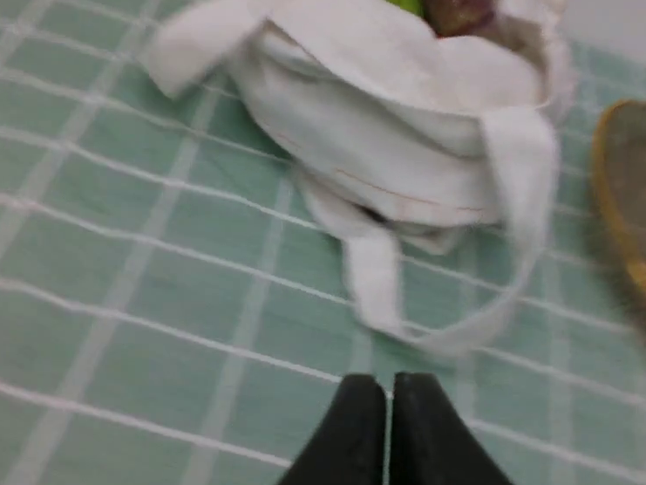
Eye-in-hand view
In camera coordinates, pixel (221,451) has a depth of 256 mm.
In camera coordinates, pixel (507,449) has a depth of 301 mm.
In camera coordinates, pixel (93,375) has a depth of 258 mm.
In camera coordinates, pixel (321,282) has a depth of 323 mm.
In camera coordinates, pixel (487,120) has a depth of 283 mm.
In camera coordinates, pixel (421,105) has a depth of 280 mm.
